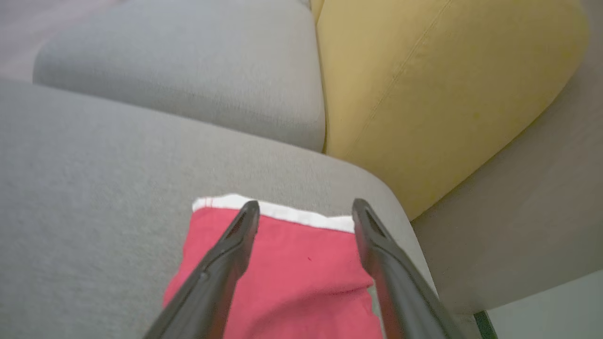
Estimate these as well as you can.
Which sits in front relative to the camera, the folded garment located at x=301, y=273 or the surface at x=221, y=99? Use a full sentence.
Of the folded garment located at x=301, y=273 and the surface at x=221, y=99, nearest the camera position is the folded garment located at x=301, y=273.
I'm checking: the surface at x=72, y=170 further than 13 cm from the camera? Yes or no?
Yes
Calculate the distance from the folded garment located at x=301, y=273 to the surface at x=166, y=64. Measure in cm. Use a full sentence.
From the folded garment located at x=301, y=273 to the surface at x=166, y=64 it is 46.5 cm.
